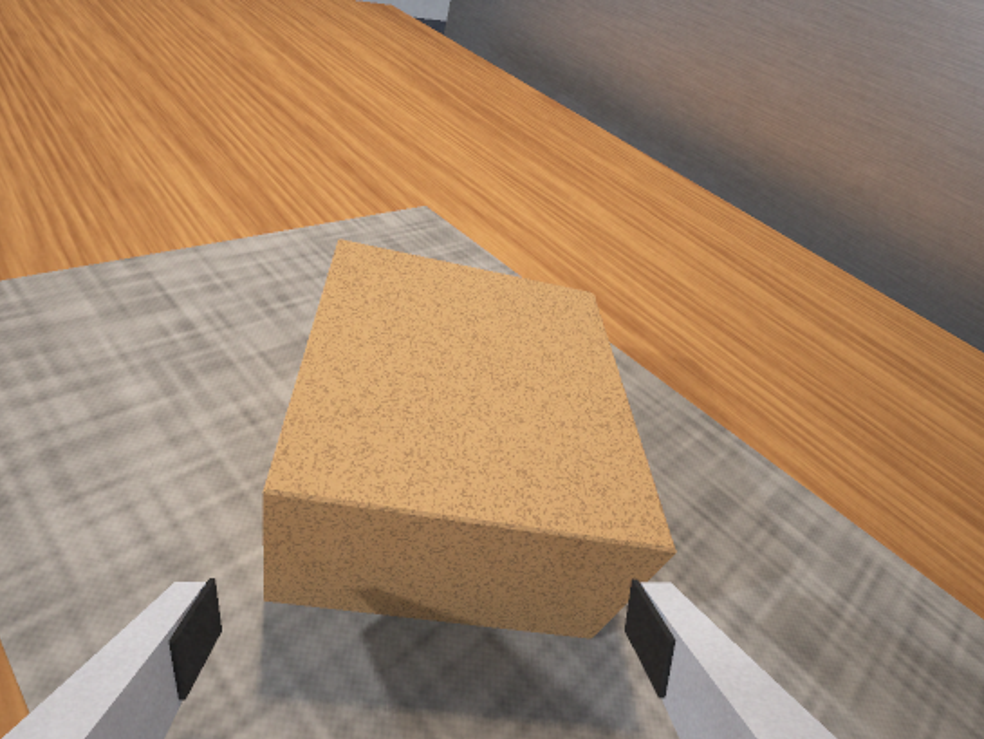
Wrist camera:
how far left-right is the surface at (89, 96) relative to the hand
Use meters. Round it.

Left 0.21 meters

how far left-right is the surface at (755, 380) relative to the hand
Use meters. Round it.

Right 0.17 meters

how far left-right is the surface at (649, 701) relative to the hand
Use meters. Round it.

Right 0.06 meters

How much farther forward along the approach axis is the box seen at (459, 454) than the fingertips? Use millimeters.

27 millimeters

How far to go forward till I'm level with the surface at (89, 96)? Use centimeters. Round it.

30 centimeters

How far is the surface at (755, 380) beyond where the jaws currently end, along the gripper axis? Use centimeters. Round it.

18 centimeters

